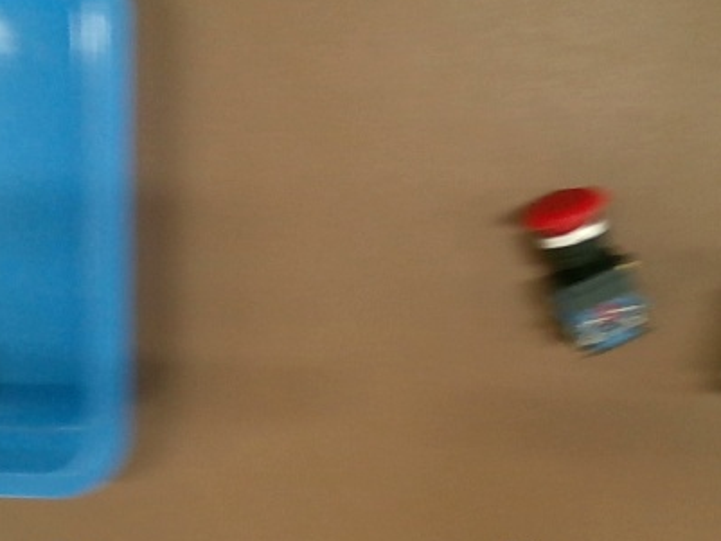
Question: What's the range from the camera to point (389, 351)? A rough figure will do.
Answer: About 14 in.

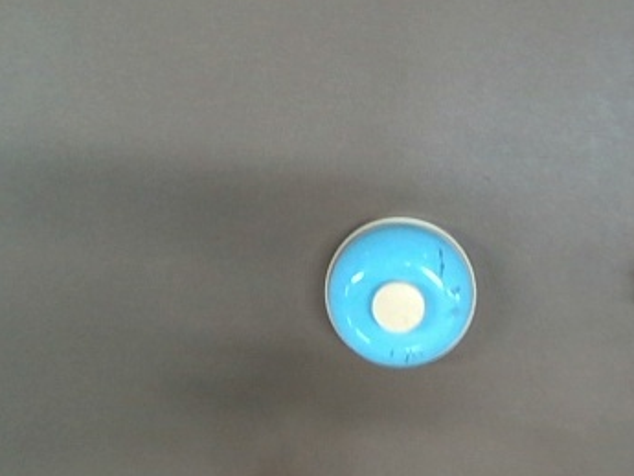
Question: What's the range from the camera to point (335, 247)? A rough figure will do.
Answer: About 12 in.

